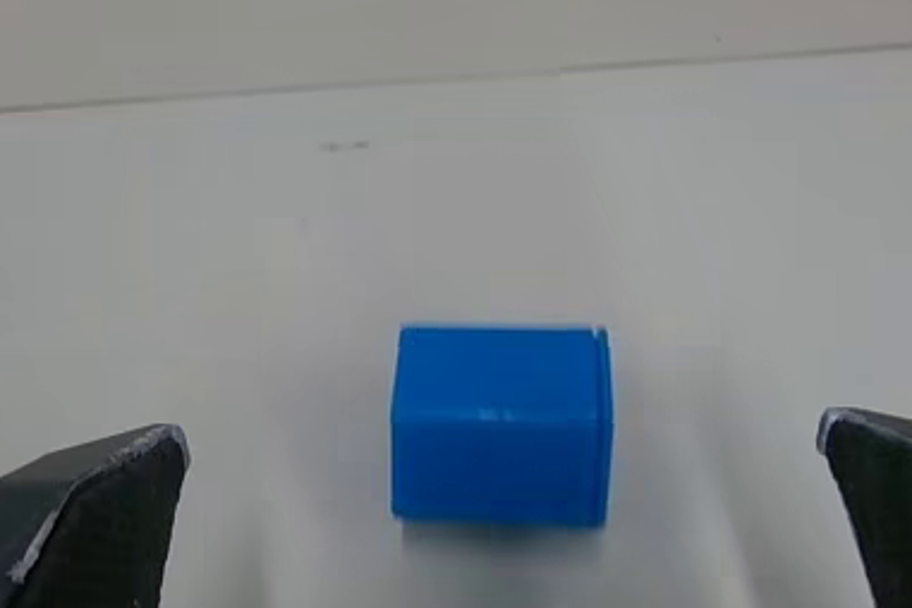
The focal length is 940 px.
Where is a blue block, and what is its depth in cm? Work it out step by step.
Location: (501, 424)
Opposite edges: (391, 424), (611, 427)
Apparent span = √((611 - 391)² + (427 - 424)²) = 220 px
Real span ≈ 3.0 cm
Depth = focal length × real span / apparent span = 940 × 3.0 / 220 = 12.8 cm
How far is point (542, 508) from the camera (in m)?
0.136
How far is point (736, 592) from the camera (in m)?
0.142
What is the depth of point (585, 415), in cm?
12.7
